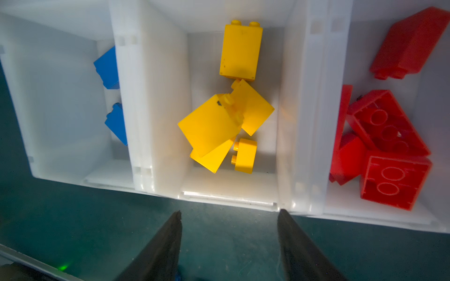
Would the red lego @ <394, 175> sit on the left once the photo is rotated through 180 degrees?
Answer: yes
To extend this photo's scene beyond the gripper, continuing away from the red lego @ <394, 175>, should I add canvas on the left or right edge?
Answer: left
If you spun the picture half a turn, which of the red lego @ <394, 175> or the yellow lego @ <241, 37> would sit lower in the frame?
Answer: the yellow lego
